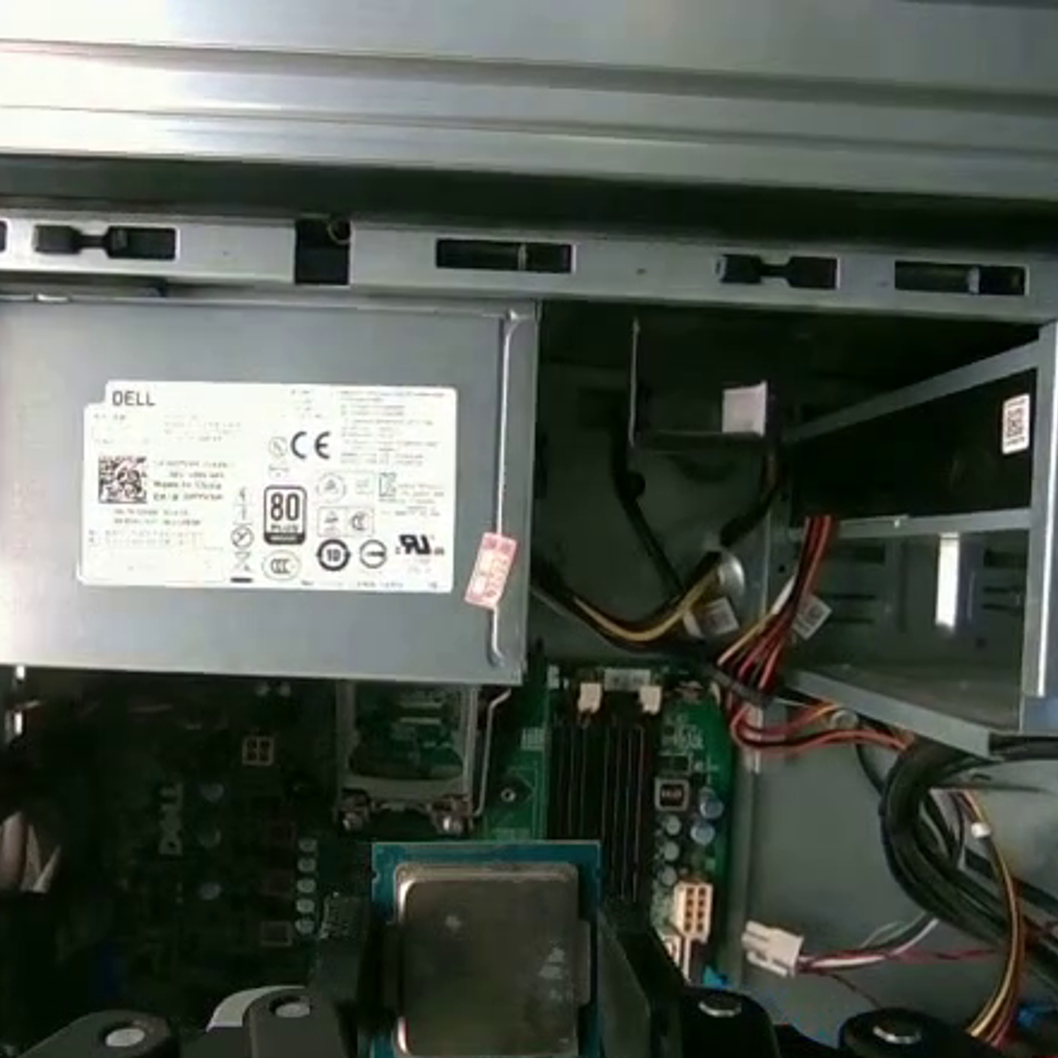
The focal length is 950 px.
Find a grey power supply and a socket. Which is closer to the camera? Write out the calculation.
Grey power supply: pixel (245, 514), depth ≈ 19.8 cm
Socket: pixel (411, 737), depth ≈ 34.2 cm
Comparison: 19.8 < 34.2
Closer to the camera: grey power supply
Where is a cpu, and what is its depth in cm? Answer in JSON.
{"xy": [488, 963], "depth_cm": 15.3}
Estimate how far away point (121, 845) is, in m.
0.34
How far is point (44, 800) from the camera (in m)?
0.27
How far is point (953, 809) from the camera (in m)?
0.34
